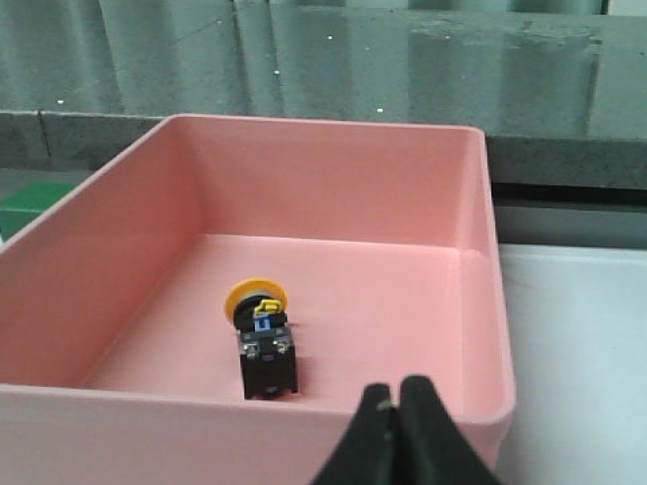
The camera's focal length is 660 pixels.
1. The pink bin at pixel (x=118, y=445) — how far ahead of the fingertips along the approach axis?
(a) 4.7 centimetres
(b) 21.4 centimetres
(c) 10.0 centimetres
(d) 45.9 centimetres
c
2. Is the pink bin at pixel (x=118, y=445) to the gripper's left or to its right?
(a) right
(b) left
b
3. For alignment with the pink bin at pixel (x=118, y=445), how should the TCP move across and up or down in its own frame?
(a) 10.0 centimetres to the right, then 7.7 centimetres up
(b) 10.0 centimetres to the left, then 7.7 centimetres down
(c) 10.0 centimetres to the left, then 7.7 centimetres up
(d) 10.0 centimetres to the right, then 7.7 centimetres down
b
